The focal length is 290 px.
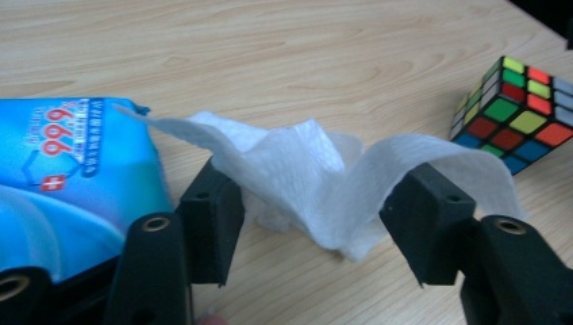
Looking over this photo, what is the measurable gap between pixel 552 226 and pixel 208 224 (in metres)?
0.254

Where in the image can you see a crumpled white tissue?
[304,163]

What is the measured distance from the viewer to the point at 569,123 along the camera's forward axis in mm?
188

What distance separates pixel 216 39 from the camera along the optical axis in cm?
26.7

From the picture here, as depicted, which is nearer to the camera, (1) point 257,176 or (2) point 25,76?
(1) point 257,176

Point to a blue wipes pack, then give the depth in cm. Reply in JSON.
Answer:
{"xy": [66, 168], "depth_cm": 11.1}

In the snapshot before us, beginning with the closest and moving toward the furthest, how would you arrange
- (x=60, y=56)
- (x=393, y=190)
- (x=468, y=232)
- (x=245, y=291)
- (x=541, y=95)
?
(x=468, y=232), (x=393, y=190), (x=245, y=291), (x=541, y=95), (x=60, y=56)

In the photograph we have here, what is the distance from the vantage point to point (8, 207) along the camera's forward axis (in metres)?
0.096

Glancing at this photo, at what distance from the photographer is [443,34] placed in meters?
0.345

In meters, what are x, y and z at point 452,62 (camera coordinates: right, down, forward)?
(0.177, -0.107, 0.312)

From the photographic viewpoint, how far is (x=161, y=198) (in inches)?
4.86

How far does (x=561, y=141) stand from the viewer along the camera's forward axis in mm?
195

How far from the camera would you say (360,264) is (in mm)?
171

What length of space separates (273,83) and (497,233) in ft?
0.685

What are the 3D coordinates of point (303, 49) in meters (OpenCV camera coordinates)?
(0.016, -0.109, 0.281)

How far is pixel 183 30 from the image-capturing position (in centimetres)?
26.7

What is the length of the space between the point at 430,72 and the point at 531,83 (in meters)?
0.099
